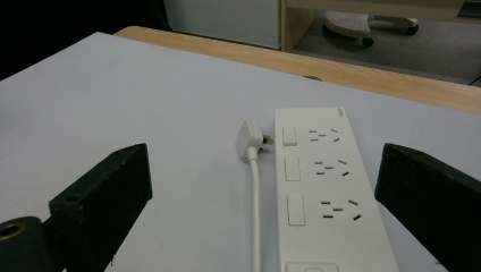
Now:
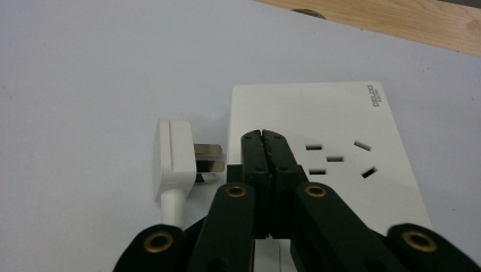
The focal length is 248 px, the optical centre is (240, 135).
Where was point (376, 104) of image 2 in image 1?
[341, 115]
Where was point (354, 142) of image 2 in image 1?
[330, 129]
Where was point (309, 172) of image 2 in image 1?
[310, 140]
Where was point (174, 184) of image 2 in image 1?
[254, 143]
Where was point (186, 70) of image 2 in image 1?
[247, 105]
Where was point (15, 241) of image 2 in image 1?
[176, 174]
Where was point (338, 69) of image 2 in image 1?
[327, 104]
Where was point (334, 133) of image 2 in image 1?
[321, 126]
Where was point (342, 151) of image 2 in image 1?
[325, 132]
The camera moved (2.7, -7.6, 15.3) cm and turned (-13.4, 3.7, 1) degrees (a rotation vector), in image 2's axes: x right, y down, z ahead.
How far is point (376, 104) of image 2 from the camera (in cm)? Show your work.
Same point in image 1: (341, 115)
Lens distortion: small
Without the rotation = (341, 115) rotated by (13.4, -3.7, -1) degrees = (326, 54)
Parallax in x = 326 - 376 = -50 px
Pixels from centre = 326 - 240 = 86 px
Depth = (focal length * move right - pixels from centre * move ahead) / parallax = (248 * 2.7 - 86 * 15.3) / (-50) = (669.6 - 1315.8) / (-50) = -646.2 / (-50) = 12.9 cm
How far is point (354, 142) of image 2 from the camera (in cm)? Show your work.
Same point in image 1: (330, 129)
Lens distortion: small
Without the rotation = (330, 129) rotated by (13.4, -3.7, -1) degrees = (314, 69)
Parallax in y = 69 - 142 = -73 px
Pixels from centre = 69 - 135 = -66 px
Depth = (focal length * move down - pixels from centre * move ahead) / parallax = (248 * (-7.6) - (-66) * 15.3) / (-73) = (-1884.8 - (-1009.8)) / (-73) = -875 / (-73) = 12.0 cm
